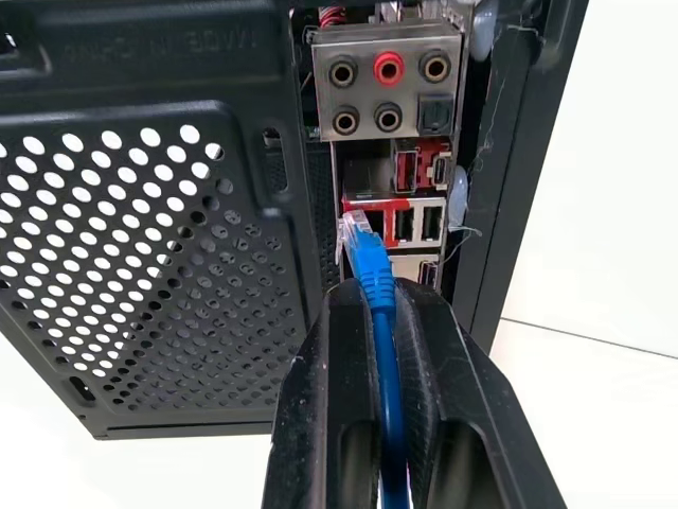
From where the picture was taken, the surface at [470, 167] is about twelve centimetres away.
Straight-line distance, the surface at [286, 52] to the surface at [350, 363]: seven centimetres.
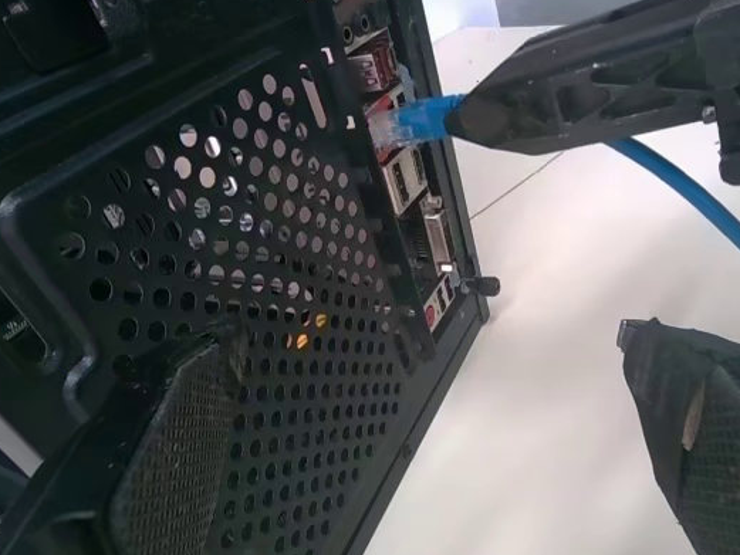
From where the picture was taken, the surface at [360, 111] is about eighteen centimetres away.
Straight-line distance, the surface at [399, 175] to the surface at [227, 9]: nine centimetres.
